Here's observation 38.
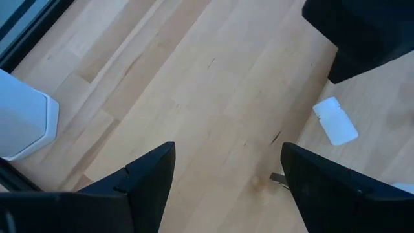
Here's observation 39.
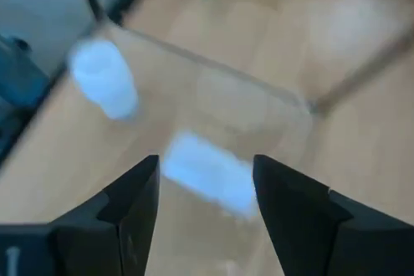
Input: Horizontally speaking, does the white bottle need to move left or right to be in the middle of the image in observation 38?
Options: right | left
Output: left
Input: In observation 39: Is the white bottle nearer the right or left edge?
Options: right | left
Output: left
